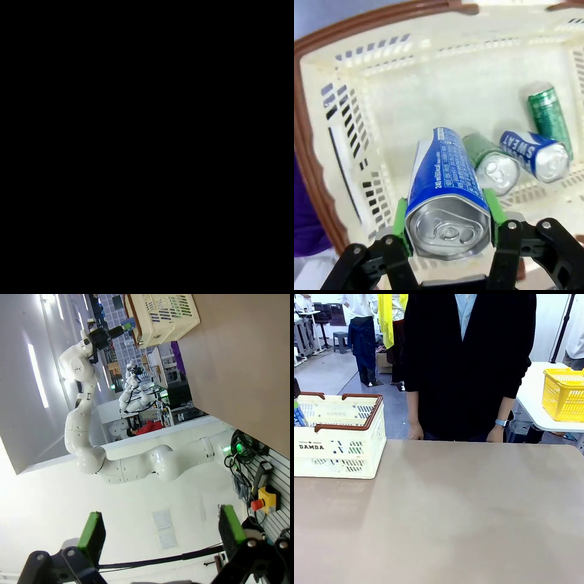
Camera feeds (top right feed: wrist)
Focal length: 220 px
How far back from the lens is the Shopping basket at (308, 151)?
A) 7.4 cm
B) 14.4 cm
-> B) 14.4 cm
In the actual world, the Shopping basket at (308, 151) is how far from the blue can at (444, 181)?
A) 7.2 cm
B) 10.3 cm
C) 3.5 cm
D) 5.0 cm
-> B) 10.3 cm
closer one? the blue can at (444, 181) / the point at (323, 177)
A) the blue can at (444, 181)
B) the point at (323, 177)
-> A) the blue can at (444, 181)
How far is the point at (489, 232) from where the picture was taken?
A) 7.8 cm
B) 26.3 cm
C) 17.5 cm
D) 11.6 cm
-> D) 11.6 cm
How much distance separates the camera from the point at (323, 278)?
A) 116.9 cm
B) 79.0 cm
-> A) 116.9 cm
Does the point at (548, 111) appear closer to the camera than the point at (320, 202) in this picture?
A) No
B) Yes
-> A) No
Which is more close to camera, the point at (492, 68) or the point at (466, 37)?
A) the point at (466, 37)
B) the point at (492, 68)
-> A) the point at (466, 37)
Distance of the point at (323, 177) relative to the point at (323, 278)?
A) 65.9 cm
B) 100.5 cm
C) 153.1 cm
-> C) 153.1 cm
